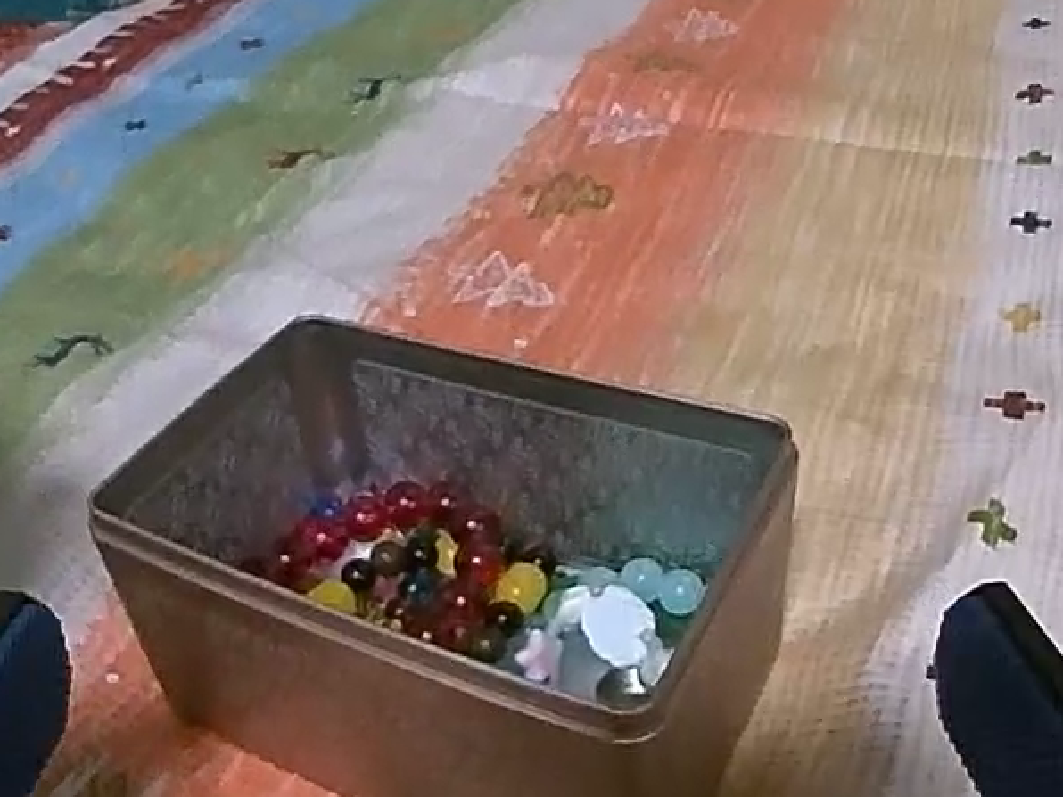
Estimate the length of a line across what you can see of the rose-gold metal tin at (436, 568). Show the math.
Physical span ≈ 11.3 cm
Edge pixels: (345, 796), (519, 366)
Span in pixels = √((519 − 345)² + (796 − 366)²) = 464 px
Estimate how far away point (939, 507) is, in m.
0.294
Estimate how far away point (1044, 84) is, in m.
0.500
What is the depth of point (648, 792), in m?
0.188
